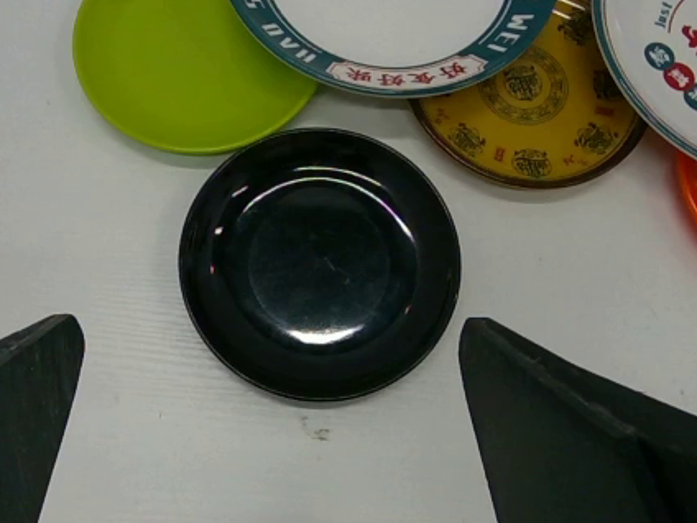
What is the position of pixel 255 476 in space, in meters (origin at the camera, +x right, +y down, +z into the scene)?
(-0.048, 0.110, 0.328)

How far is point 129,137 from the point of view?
0.368m

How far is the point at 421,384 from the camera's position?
0.347 meters

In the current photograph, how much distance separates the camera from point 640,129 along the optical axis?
15.11 inches

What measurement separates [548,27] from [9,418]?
38.9 cm

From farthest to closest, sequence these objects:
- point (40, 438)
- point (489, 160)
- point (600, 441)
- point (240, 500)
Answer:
1. point (489, 160)
2. point (240, 500)
3. point (40, 438)
4. point (600, 441)

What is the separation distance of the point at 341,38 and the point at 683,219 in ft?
0.730

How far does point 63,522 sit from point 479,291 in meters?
0.250

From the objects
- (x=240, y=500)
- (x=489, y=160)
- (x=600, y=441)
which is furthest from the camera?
(x=489, y=160)

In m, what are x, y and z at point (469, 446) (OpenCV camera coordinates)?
(0.062, 0.096, 0.341)

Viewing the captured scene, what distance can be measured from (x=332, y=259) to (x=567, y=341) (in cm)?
13.6

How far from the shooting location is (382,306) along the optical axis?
0.348m

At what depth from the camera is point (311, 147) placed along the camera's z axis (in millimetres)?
358

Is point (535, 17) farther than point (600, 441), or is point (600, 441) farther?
point (535, 17)

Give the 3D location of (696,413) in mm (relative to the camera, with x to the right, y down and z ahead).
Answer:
(185, 81, 356)

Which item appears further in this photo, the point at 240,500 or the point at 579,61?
the point at 579,61

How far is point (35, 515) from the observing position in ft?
0.397

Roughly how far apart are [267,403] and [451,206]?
0.152m

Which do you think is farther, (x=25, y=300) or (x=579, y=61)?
(x=579, y=61)

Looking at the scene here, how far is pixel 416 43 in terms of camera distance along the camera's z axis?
14.54 inches

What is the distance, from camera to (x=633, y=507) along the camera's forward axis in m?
0.077

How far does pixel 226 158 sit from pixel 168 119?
0.134 feet

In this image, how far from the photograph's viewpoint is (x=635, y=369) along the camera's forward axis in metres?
0.359
